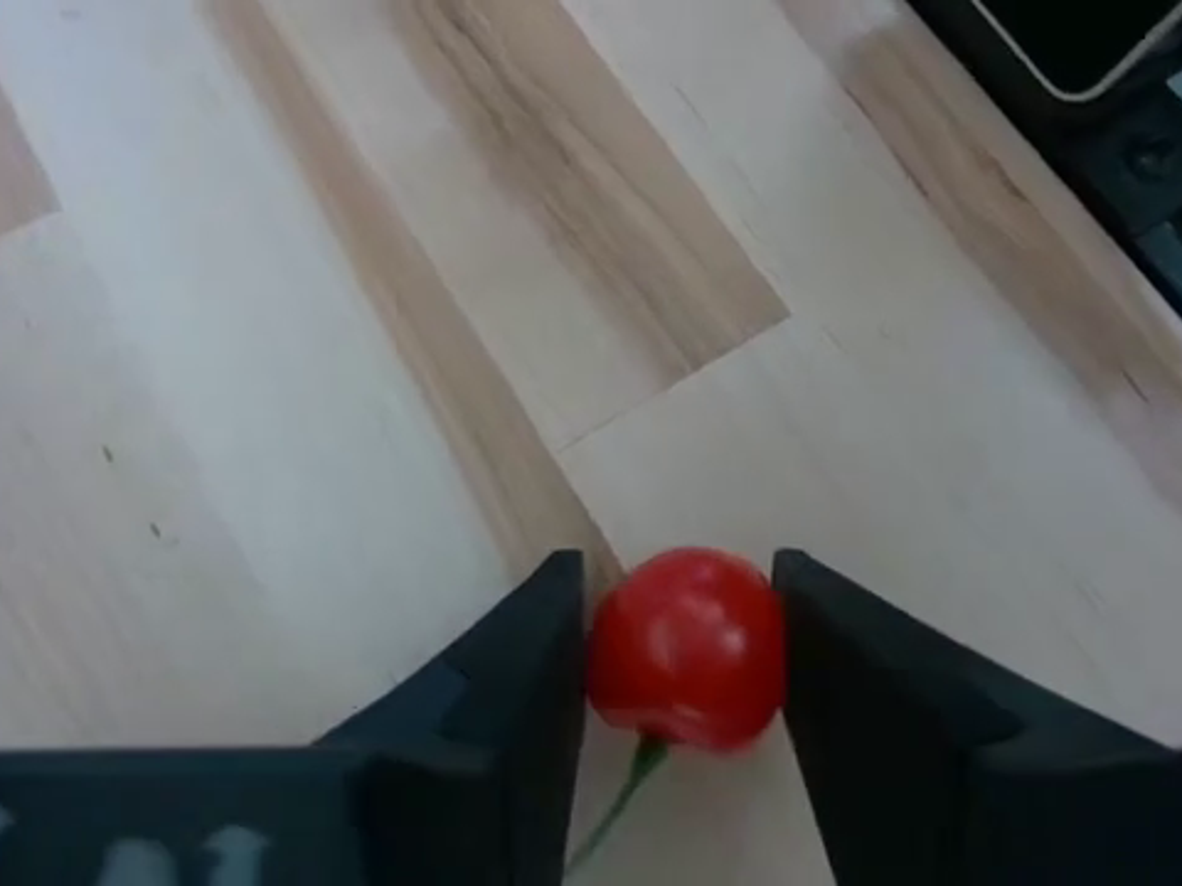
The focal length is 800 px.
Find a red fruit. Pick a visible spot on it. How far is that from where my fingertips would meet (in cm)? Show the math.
Where the fingertips would meet: at (674, 591), depth ≈ 11.0 cm
Red fruit: at (688, 650), depth ≈ 8.9 cm
Forward = object depth - fingertip depth = 8.9 - 11.0 = -2.1 cm
Right of the fingertips ≈ 0.0 cm
Down from the fingertips ≈ 0.3 cm
Straight-line distance = √(forward² + right² + down²) = √((-2.1)² + 0.0² + 0.3²) = 2.1 cm
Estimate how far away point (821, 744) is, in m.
0.086
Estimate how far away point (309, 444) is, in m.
0.107
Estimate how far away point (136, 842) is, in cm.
3.6
